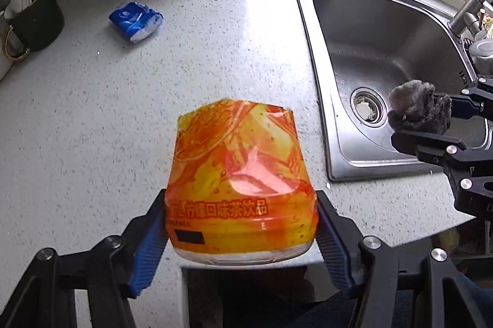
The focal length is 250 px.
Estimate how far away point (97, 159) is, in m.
0.22
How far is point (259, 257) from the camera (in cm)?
8.3
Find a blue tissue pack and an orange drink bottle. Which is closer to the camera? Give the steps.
Blue tissue pack: pixel (136, 21), depth ≈ 26.8 cm
Orange drink bottle: pixel (237, 184), depth ≈ 8.9 cm
Comparison: 8.9 < 26.8
Closer to the camera: orange drink bottle
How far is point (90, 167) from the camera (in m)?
0.22
